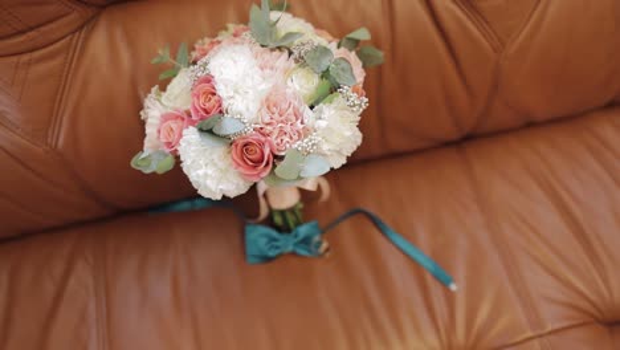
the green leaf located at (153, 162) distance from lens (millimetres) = 714
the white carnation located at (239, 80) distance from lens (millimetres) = 672
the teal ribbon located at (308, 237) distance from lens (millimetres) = 900
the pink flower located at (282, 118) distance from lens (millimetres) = 664
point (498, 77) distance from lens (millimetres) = 897
